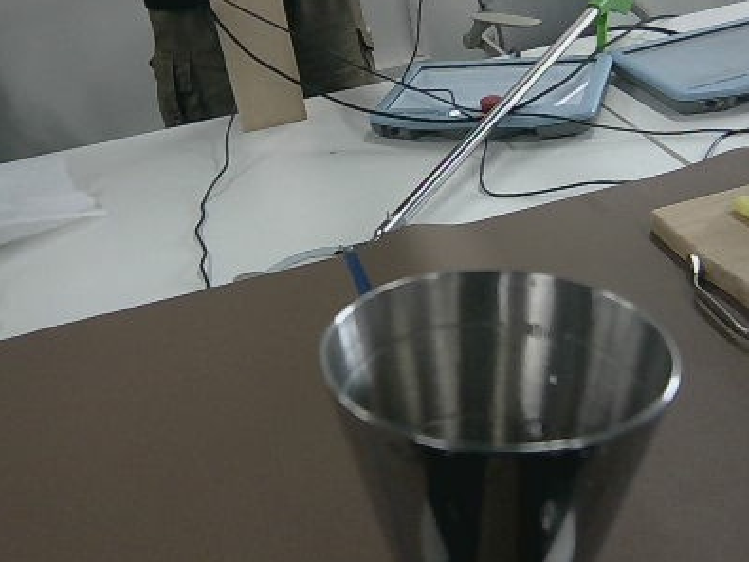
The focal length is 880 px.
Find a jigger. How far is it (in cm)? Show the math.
Location: (482, 490)
Opposite edges: (353, 449), (643, 449)
Size in pixels = 643 - 353 = 290 px
Physical size ≈ 7.0 cm
Distance from the camera = focal length × physical size / size in pixels = 880 × 7.0 / 290 = 21.2 cm
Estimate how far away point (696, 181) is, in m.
0.702
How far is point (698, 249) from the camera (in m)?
0.585
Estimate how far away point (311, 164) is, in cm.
111.8
